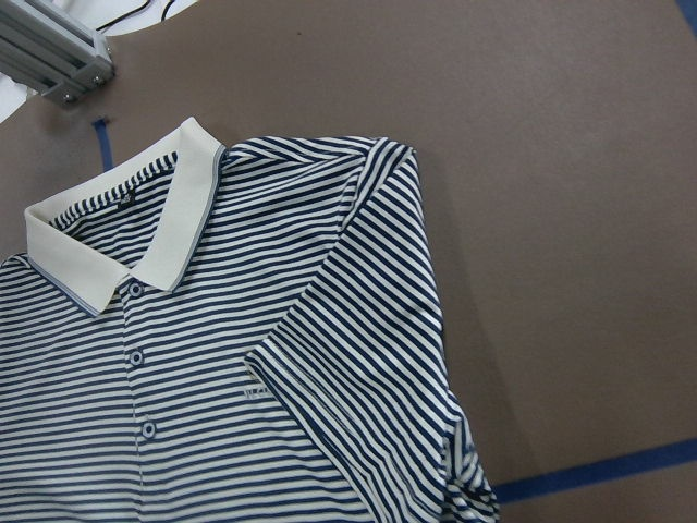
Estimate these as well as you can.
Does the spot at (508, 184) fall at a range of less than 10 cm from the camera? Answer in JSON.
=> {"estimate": false}
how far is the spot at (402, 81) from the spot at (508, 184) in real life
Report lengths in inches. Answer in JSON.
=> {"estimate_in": 3.9}
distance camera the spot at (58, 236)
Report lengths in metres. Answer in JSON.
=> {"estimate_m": 0.387}
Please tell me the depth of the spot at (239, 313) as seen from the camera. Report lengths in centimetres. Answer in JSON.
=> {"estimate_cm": 33.4}
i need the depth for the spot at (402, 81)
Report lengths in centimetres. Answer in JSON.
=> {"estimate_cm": 32.7}
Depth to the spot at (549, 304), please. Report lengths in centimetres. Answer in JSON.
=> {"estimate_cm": 27.0}
